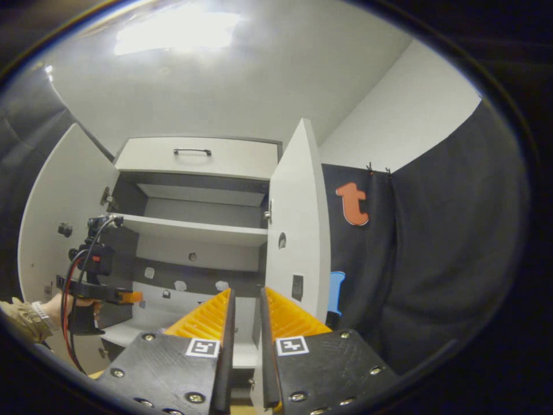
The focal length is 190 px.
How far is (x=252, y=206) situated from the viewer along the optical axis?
2.278ft

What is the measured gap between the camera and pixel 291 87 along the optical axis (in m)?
1.396

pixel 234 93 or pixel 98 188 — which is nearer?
pixel 98 188

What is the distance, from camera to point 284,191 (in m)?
0.331

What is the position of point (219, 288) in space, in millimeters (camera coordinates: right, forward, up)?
(-191, 566, -322)

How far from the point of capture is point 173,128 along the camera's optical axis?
1.740 metres

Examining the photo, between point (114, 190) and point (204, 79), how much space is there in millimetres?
1536

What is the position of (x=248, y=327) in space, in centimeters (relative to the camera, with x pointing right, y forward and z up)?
(-8.0, 52.9, -48.5)

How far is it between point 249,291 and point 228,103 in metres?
1.843

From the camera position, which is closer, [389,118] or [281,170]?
[281,170]

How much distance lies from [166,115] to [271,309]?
2213 mm

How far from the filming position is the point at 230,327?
8.1 cm

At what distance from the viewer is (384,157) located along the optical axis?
1151 millimetres

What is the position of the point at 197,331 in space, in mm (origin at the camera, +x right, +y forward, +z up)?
(-39, 71, -76)

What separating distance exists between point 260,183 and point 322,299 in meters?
0.380

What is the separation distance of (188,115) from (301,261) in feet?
6.802

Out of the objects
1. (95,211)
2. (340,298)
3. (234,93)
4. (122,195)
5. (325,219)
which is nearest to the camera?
(325,219)

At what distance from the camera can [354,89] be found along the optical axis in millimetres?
1344

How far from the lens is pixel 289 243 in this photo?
273 millimetres

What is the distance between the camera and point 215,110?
160.8 centimetres

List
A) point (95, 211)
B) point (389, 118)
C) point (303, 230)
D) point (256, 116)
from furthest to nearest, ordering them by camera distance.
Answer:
point (256, 116) > point (389, 118) > point (95, 211) > point (303, 230)

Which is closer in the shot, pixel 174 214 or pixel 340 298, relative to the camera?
pixel 174 214

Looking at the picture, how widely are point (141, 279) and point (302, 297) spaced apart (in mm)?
630
